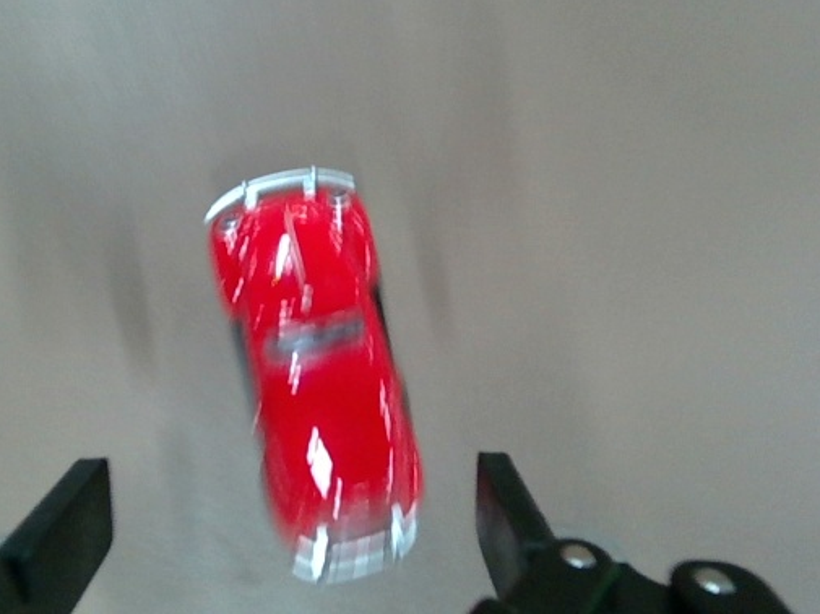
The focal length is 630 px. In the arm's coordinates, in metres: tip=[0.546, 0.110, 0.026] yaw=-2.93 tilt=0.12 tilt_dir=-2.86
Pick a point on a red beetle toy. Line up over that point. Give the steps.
Red beetle toy: at (289, 233)
Spot straight below the gripper: (296, 469)
Gap right in the image: about 0.000 m
Gap up in the image: about 0.061 m
Image right, in the arm's axes = (cos(yaw), sin(yaw)) = (cos(-2.93), sin(-2.93)) = (-0.978, -0.210)
Image up, in the arm's axes = (-sin(yaw), cos(yaw)) = (0.210, -0.978)
Move = gap right * image right + gap up * image up = 0.000 * (-0.978, -0.210) + 0.061 * (0.210, -0.978) = (0.013, -0.060) m
New position = tip + move = (0.546, 0.110) + (0.013, -0.060) = (0.559, 0.050) m
Distance to move = sqrt(0.013^2 + (-0.060)^2) = 0.061 m
Lined up to begin with (within 0.02 m)? 0.061 >= 0.02, so no
